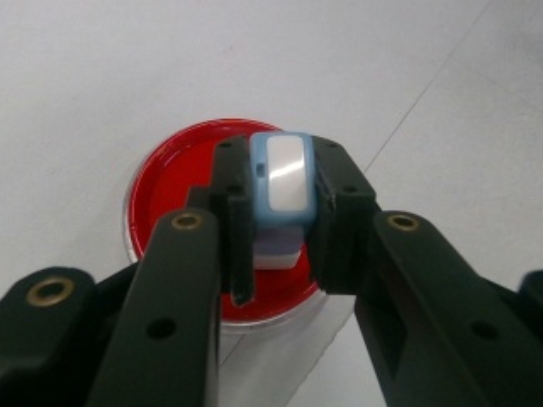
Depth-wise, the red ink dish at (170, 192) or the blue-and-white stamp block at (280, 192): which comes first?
The blue-and-white stamp block is nearer.
